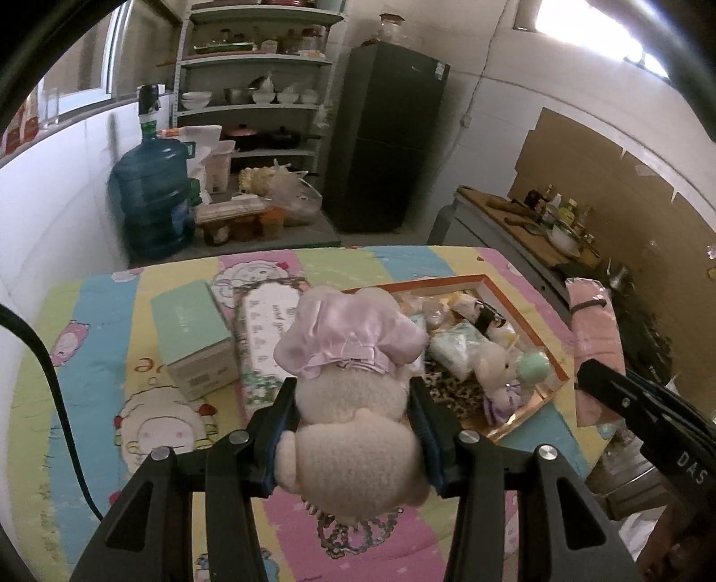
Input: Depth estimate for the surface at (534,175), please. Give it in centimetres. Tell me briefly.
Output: Roughly 116.7 cm from the viewpoint.
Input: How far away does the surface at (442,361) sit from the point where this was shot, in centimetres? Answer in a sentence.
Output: The camera is 27.2 cm from the surface at (442,361).
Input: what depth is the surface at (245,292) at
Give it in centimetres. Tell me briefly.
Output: About 26.2 cm.
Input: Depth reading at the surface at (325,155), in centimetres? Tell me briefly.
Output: Roughly 187.9 cm from the viewpoint.
